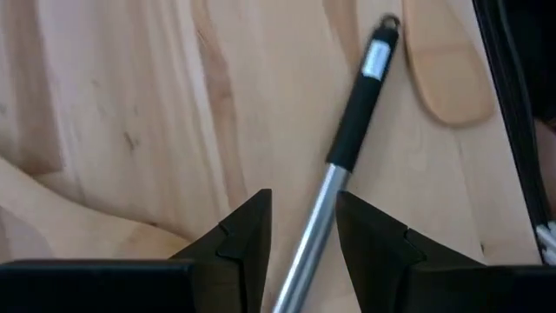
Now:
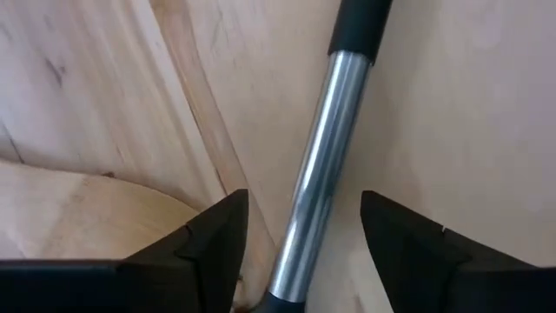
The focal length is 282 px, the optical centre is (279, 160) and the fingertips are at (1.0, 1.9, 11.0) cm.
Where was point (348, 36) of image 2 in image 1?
[337, 154]
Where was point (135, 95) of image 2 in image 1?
[186, 167]
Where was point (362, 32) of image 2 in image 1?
[346, 154]
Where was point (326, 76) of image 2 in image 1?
[321, 180]
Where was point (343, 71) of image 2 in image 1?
[333, 176]
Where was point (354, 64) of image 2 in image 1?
[340, 173]
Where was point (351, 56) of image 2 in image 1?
[338, 168]
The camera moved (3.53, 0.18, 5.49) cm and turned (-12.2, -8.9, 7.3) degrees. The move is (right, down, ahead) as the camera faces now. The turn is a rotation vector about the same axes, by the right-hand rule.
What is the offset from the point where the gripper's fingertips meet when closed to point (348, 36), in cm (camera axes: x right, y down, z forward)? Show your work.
In image 1: (337, 154)
Lens distortion: small
Without the rotation = (337, 154) rotated by (12.2, 8.9, -7.3) degrees = (382, 80)
Disparity in y = 80 − 36 = 44 px
Pixels from centre = 80 − 160 = -80 px
Depth = (focal length × move down − pixels from centre × move ahead) / disparity = (282 × 0.18 − (-80) × 5.49) / 44 = (50.76 − (-439.2)) / 44 = 489.96 / 44 = 11.1 cm
Right of the camera = (x − centre x) × depth / focal length = (348 − 279) × 11.1 / 282 = 2.7 cm
Down from the camera = (y − centre y) × depth / focal length = (36 − 160) × 11.1 / 282 = -4.9 cm
From the fingertips = (right, down, depth) − fingertips = (2.7, -4.9, 11.1) − (1.0, 1.9, 11.0) = (1.7, -6.8, 0.1) cm
Between the fingers? no
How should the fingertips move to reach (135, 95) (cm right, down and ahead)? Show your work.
In image 1: (186, 167)
Lens distortion: small
Without the rotation = (186, 167) rotated by (12.2, 8.9, -7.3) degrees = (229, 116)
Disparity in x = 229 − 135 = 94 px
Pixels from centre = 229 − 279 = -50 px
Depth = (focal length × move right − pixels from centre × move ahead) / disparity = (282 × 3.53 − (-50) × 5.49) / 94 = (995.46 − (-274.5)) / 94 = 1269.96 / 94 = 13.5 cm
Right of the camera = (x − centre x) × depth / focal length = (135 − 279) × 13.5 / 282 = -6.9 cm
Down from the camera = (y − centre y) × depth / focal length = (95 − 160) × 13.5 / 282 = -3.1 cm
From the fingertips = (right, down, depth) − fingertips = (-6.9, -3.1, 13.5) − (1.0, 1.9, 11.0) = (-7.9, -5.0, 2.5) cm
Between the fingers? no
